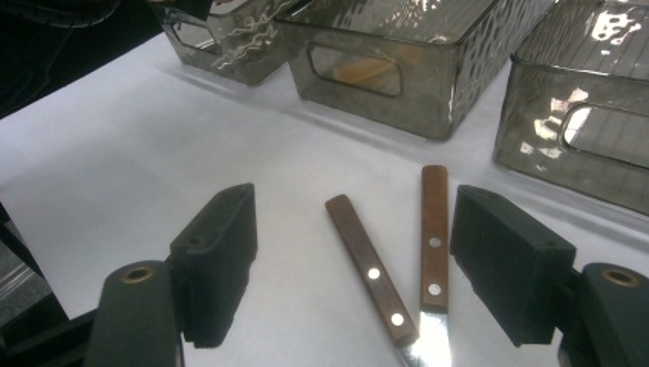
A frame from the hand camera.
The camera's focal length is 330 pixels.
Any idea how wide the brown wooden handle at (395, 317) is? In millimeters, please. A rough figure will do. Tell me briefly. Looks like 13 mm.
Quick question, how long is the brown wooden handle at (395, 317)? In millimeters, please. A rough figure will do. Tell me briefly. 94 mm end to end.
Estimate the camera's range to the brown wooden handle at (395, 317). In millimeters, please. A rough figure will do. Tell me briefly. 162 mm or so.
